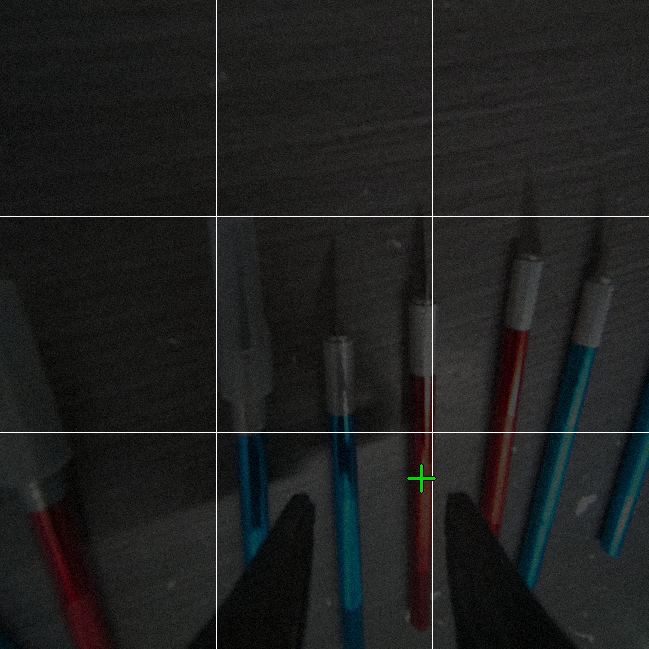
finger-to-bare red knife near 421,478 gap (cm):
2.3
